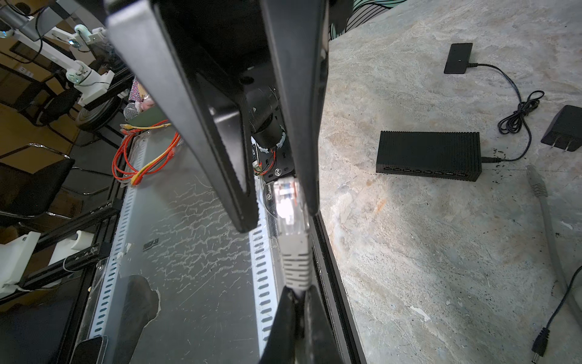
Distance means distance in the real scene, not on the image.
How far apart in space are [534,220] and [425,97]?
0.25 meters

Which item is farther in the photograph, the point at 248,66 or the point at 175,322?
the point at 175,322

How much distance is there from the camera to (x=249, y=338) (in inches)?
12.18

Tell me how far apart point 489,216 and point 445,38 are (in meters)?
0.38

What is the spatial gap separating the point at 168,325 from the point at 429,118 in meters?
0.58

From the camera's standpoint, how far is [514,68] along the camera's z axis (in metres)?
0.36

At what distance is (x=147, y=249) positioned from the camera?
1.499 ft

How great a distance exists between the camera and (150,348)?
0.35 metres

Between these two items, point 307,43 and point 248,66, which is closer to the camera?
point 307,43

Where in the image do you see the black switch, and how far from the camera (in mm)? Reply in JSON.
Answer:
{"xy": [428, 151], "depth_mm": 322}

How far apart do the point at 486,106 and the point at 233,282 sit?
52.1 centimetres

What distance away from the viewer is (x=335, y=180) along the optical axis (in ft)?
1.25

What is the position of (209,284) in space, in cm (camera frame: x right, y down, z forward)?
(-16.3, 17.9, 36.8)

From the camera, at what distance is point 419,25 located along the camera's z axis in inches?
19.33

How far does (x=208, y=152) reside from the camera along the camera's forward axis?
0.228 feet

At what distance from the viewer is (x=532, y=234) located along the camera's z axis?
25.6cm

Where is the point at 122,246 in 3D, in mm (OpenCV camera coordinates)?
(-424, 151, 488)

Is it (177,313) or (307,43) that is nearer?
(307,43)
